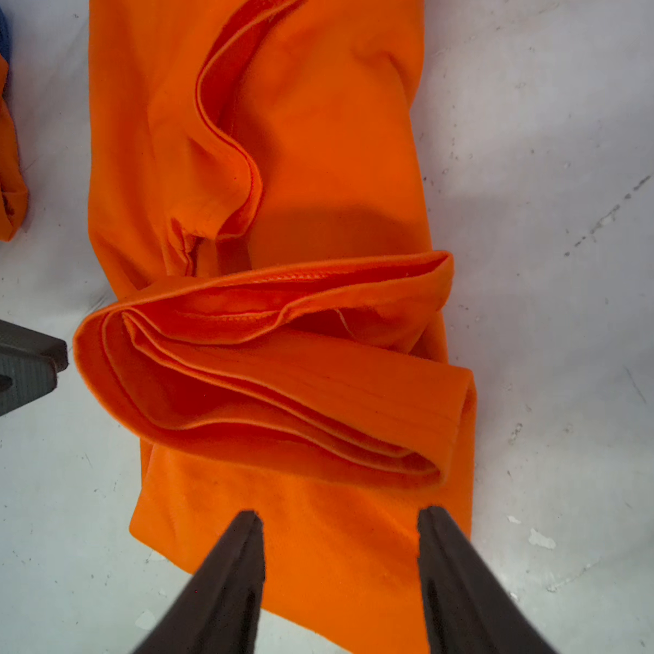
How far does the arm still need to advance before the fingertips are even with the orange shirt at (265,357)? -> Approx. 1.9 inches
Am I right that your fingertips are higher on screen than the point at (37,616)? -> Yes
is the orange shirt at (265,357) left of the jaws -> Yes
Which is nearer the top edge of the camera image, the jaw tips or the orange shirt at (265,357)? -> The orange shirt at (265,357)
